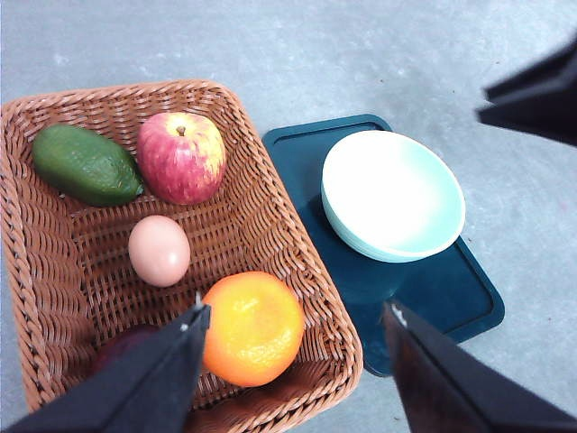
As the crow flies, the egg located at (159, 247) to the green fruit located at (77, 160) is 3.6 inches.
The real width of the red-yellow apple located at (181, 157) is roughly 2.7 inches.
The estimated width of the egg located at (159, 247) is 1.7 inches.
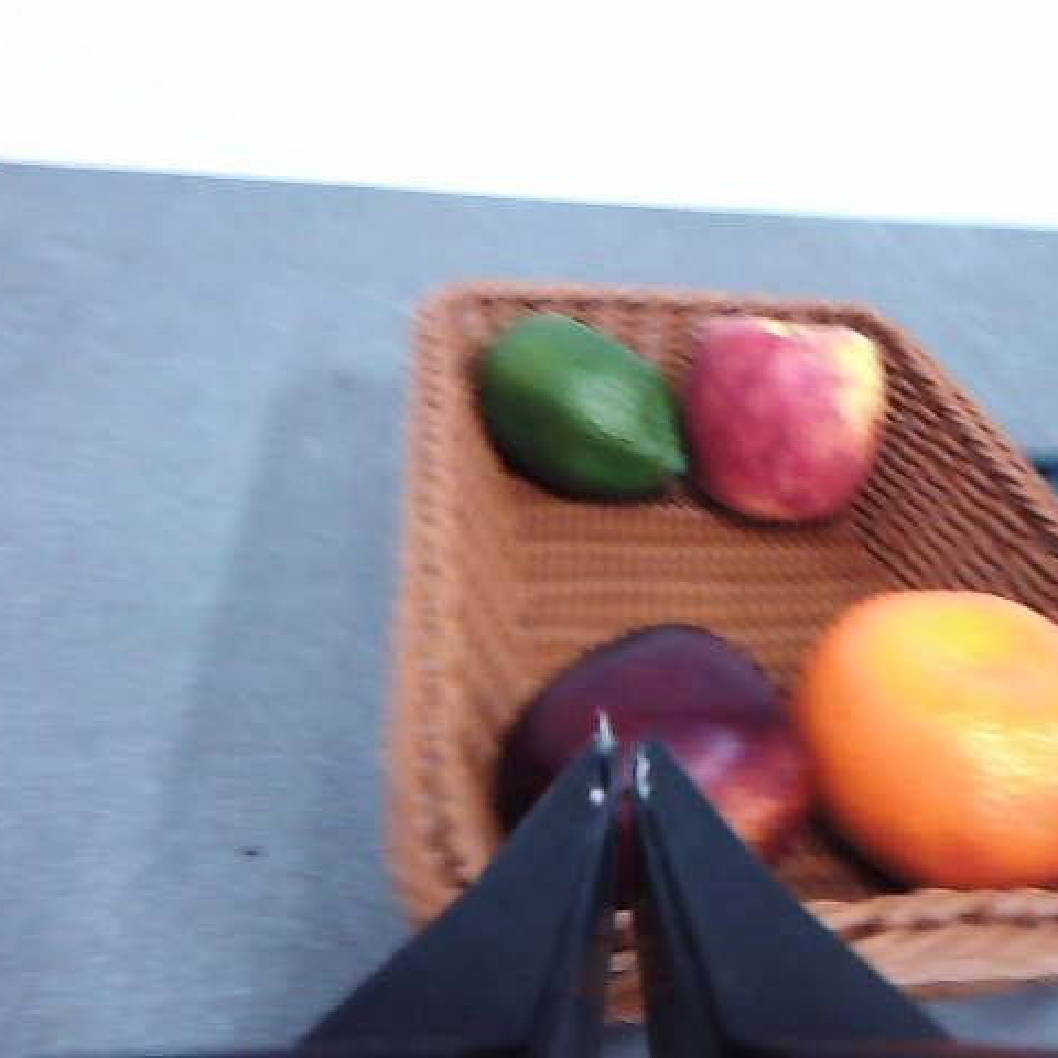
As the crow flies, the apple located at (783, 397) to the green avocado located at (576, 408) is 2.8 inches.
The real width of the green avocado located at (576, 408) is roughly 2.3 inches.
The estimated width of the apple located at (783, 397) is 2.7 inches.
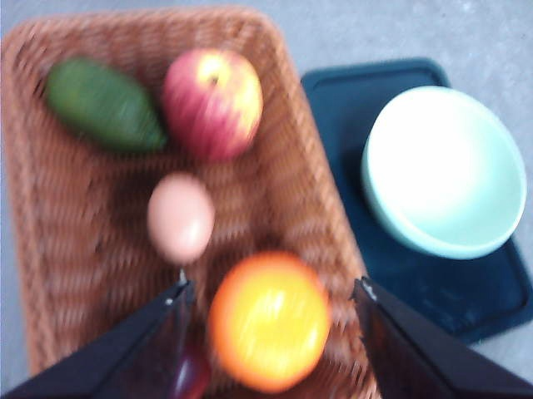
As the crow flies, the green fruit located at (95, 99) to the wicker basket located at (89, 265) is 4.4 inches.
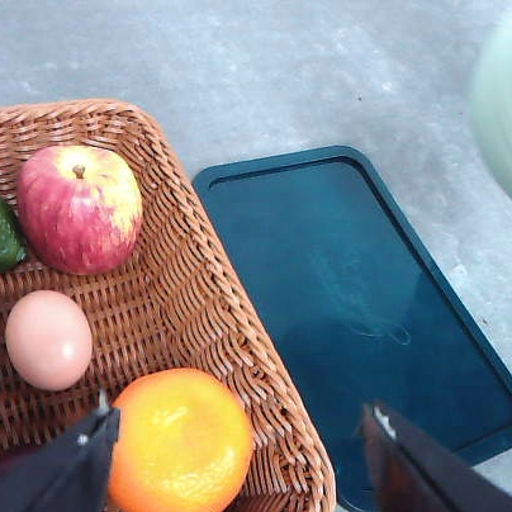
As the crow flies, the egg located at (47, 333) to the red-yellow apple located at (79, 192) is 3.1 inches.
